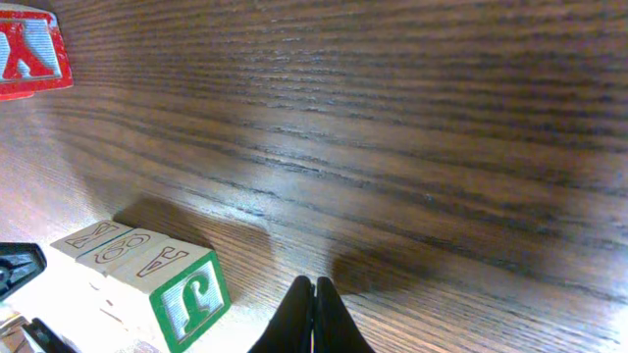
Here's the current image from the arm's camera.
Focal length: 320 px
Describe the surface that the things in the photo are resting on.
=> They are resting on a brown surface with a dark, streaky wood grain.
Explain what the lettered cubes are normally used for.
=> They are normally used by children for stacking and for learning letters.
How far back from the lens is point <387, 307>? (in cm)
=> 9.0 cm
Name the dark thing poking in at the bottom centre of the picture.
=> The tips of a black gripper
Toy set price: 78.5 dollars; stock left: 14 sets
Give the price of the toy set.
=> 78.5 dollars
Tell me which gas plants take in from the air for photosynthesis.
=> Plants take in carbon dioxide for photosynthesis.
